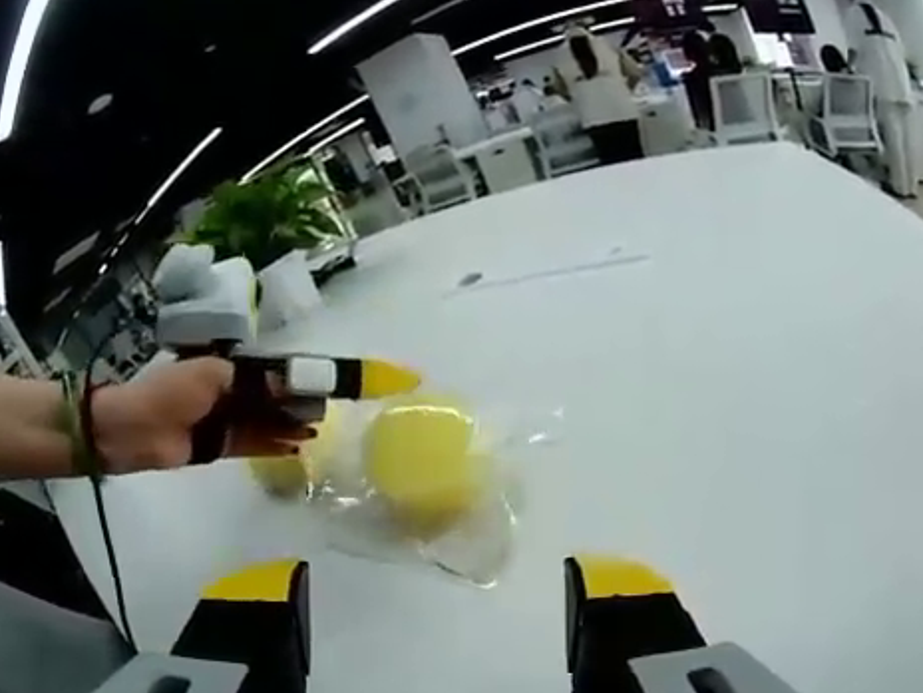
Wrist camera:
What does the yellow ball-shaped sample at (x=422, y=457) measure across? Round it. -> About 0.07 m
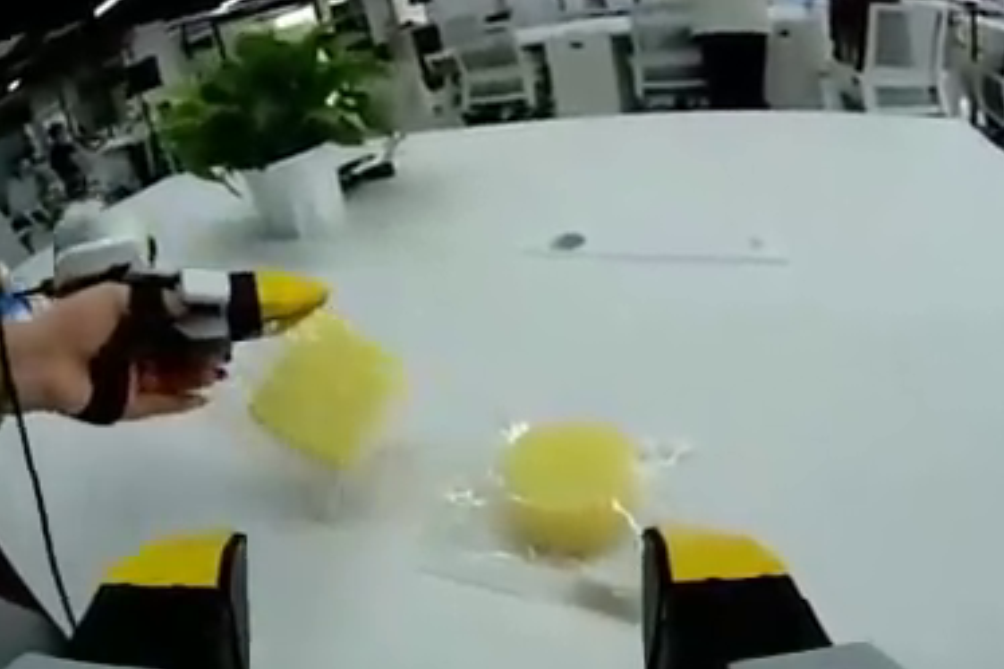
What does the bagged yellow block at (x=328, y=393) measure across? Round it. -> About 0.08 m
